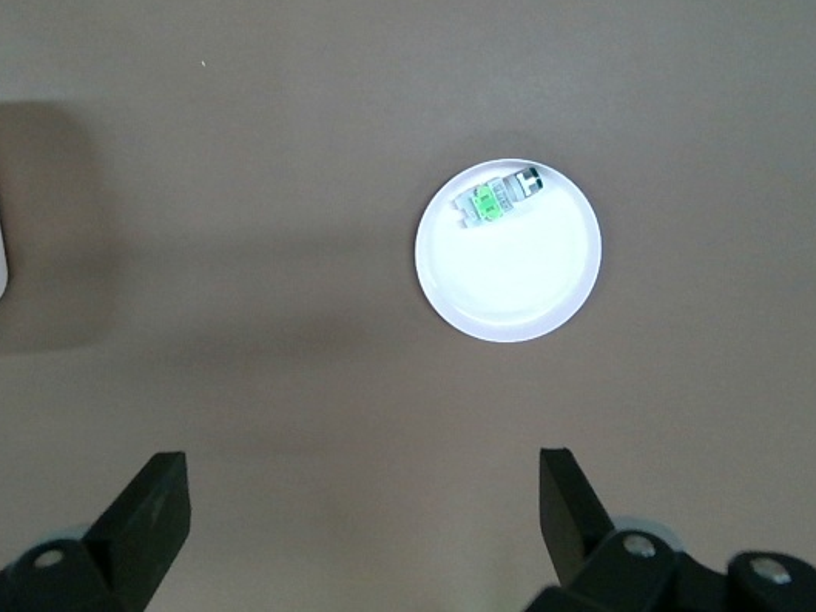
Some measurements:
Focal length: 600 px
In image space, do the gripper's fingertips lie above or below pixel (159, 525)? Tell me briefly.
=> In the 2D image, the gripper's fingertips are above pixel (159, 525).
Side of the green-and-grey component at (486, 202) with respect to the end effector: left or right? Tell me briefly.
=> Pretty sure it's right.
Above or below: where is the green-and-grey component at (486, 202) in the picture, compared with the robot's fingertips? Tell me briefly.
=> In the picture, the green-and-grey component at (486, 202) is above the robot's fingertips.
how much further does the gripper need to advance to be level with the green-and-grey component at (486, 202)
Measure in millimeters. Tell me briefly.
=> About 415 mm along the axis.
